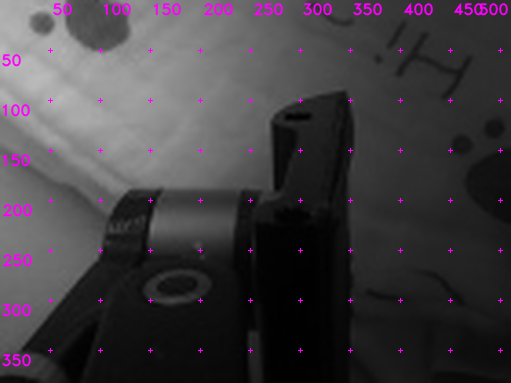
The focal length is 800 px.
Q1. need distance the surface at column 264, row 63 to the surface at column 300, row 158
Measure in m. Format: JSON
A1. {"answer_m": 0.030}

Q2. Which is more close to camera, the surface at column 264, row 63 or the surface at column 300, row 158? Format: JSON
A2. {"answer": "surface at column 300, row 158"}

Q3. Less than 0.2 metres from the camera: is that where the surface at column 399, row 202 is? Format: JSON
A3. {"answer": true}

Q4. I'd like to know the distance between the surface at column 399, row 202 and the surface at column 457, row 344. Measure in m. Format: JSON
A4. {"answer_m": 0.019}

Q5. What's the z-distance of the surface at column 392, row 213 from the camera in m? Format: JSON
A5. {"answer_m": 0.099}

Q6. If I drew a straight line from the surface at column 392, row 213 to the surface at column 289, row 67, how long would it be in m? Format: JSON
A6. {"answer_m": 0.026}

